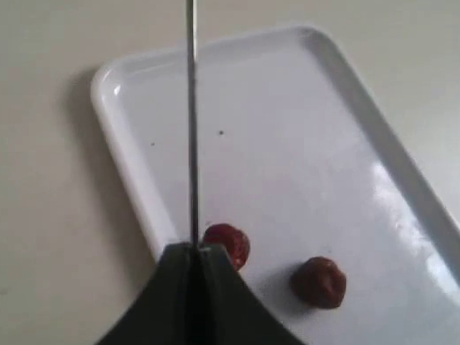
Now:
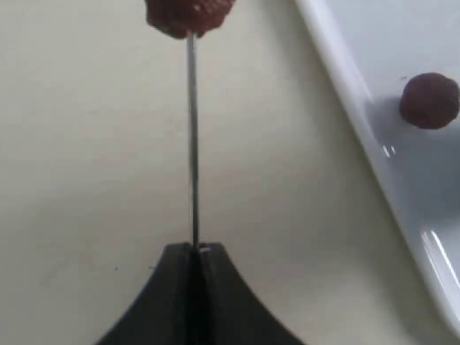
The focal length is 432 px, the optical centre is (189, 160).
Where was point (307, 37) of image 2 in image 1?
[123, 185]
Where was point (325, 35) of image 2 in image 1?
[138, 185]
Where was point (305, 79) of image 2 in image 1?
[119, 226]
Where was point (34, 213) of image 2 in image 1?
out of view
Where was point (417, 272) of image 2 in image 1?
out of view
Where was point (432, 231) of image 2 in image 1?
out of view
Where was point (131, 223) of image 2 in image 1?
out of view
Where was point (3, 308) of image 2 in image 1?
out of view
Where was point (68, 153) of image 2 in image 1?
out of view
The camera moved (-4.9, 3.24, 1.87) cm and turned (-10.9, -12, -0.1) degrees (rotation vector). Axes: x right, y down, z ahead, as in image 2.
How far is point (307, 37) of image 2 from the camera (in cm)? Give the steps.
In image 1: (123, 185)
Lens distortion: small
Without the rotation = (123, 185) rotated by (10.9, 12, 0.1) degrees = (214, 102)
Disparity in x = 214 - 307 = -93 px
Pixels from centre = 214 - 189 = 25 px
Depth = (focal length * move right - pixels from centre * move ahead) / disparity = (432 * (-4.9) - 25 * 1.87) / (-93) = (-2116.8 - 46.75) / (-93) = -2163.55 / (-93) = 23.3 cm
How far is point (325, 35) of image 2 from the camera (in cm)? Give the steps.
In image 1: (138, 185)
Lens distortion: small
Without the rotation = (138, 185) rotated by (10.9, 12, 0.1) degrees = (229, 102)
Disparity in x = 229 - 325 = -96 px
Pixels from centre = 229 - 189 = 40 px
Depth = (focal length * move right - pixels from centre * move ahead) / disparity = (432 * (-4.9) - 40 * 1.87) / (-96) = (-2116.8 - 74.8) / (-96) = -2191.6 / (-96) = 22.8 cm
